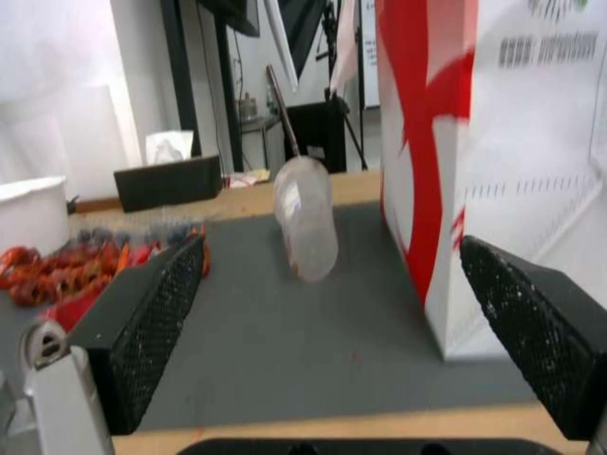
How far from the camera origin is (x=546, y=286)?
83 mm

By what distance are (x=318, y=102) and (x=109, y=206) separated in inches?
85.39

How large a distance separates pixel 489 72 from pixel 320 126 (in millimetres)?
2456

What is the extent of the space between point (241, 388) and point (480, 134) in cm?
21.3

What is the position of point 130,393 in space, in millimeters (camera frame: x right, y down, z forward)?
(-43, 31, 74)

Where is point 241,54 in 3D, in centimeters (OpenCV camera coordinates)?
(-53.9, -110.7, 257.4)

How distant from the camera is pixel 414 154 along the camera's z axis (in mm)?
249

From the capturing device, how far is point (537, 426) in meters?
0.176

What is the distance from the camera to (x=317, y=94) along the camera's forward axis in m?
2.703

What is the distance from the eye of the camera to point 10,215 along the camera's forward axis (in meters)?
0.475

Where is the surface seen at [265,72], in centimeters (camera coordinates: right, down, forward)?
(-35.3, -102.1, 267.2)

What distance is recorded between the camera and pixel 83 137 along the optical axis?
2.537 ft

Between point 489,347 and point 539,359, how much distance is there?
0.508 ft

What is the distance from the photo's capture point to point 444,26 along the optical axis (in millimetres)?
183

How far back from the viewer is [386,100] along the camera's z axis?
31.4 cm

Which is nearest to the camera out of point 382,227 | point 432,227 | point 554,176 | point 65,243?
point 554,176

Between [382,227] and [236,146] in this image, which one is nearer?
[382,227]

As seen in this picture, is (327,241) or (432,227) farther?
(327,241)

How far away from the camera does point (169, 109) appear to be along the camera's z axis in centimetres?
96.3

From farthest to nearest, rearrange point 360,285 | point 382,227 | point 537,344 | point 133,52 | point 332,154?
point 332,154 > point 133,52 > point 382,227 > point 360,285 > point 537,344

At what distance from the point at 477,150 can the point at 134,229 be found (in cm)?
48.8

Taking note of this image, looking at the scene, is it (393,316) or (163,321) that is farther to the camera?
(393,316)

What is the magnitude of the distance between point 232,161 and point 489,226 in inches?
54.84
